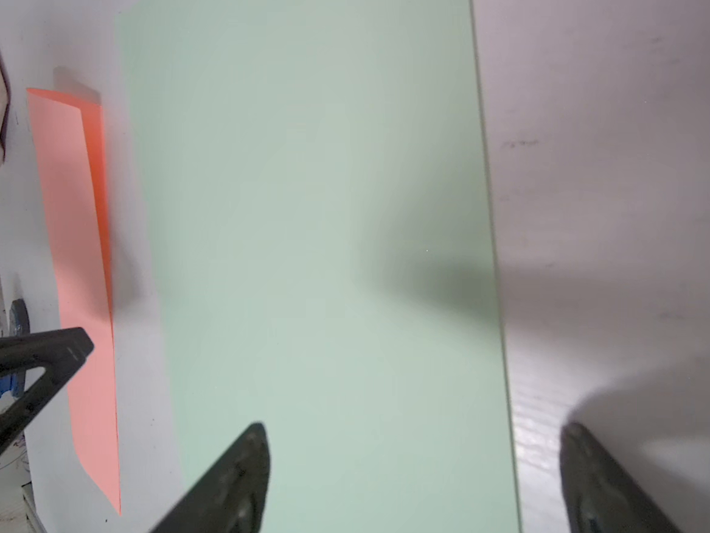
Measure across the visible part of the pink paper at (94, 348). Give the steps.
Physical size ≈ 30.1 cm
Endpoints: (61, 100), (116, 511)
Size in the image = √((116 - 61)² + (511 - 100)²) = 415 px
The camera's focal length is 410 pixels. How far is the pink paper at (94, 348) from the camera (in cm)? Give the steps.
Depth = focal length · physical size / size in the image = 410 · 30.1 / 415 = 29.7 cm
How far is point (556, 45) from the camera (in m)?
0.089
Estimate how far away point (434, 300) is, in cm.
11.7
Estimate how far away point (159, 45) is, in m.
0.197
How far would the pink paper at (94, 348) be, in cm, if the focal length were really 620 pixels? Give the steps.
Depth = focal length · physical size / size in the image = 620 · 30.1 / 415 = 45.0 cm
